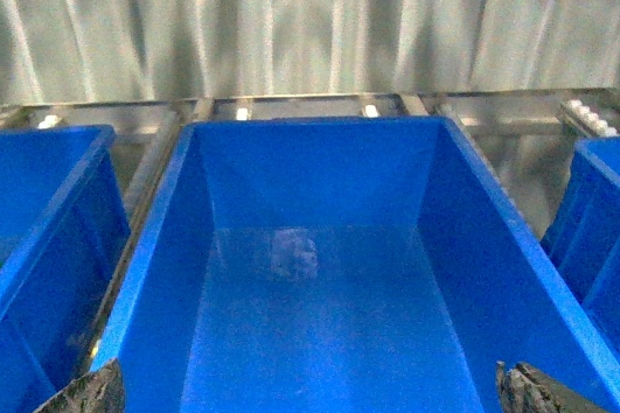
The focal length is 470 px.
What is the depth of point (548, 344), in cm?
34.5
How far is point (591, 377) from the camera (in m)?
0.295
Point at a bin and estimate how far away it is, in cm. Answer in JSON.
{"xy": [335, 278], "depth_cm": 64.4}
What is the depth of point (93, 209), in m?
0.577
